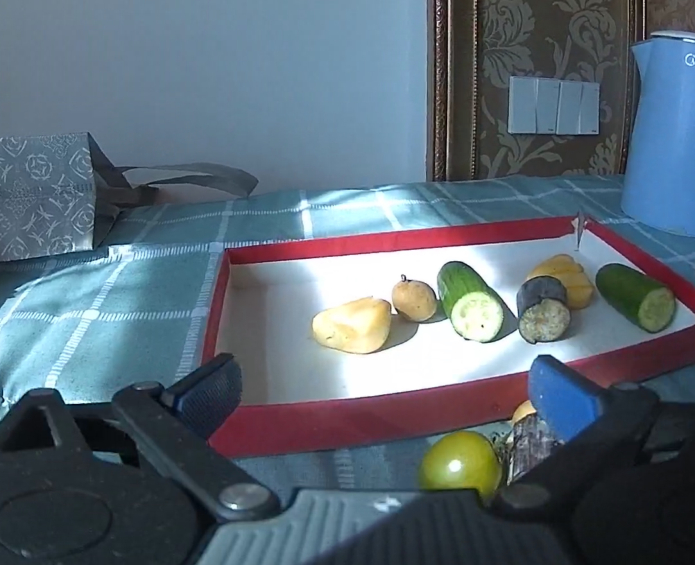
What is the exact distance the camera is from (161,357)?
292 millimetres

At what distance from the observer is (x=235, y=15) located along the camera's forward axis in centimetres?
61.5

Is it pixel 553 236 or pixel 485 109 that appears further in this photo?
pixel 485 109

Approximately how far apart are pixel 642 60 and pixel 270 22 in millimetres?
515

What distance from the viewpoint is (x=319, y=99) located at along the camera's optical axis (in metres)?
0.687

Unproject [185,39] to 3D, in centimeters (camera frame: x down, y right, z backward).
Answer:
(-35.5, -24.9, -62.0)

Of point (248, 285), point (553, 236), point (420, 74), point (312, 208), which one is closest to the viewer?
point (248, 285)

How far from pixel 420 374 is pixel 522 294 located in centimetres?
8.8

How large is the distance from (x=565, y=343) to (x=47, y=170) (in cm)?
48.0

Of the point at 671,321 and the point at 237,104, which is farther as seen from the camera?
the point at 237,104

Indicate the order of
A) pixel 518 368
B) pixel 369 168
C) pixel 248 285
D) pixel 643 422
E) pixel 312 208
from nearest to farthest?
1. pixel 643 422
2. pixel 518 368
3. pixel 248 285
4. pixel 312 208
5. pixel 369 168

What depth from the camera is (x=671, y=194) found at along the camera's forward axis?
43.8 cm

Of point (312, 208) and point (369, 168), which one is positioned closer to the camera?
point (312, 208)

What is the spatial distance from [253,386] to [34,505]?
21.2 cm

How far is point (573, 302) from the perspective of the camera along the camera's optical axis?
12.31 inches

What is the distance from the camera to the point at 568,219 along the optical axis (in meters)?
0.399

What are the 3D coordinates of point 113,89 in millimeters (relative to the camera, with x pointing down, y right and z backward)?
(-287, -368, -633)

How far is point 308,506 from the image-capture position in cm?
6.1

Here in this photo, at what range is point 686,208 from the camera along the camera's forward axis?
16.96 inches

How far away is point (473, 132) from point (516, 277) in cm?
37.7

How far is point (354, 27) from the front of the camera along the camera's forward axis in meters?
0.644

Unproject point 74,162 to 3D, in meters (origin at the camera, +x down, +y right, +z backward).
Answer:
(-0.111, -0.270, -0.404)

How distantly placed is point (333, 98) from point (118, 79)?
13.42 inches
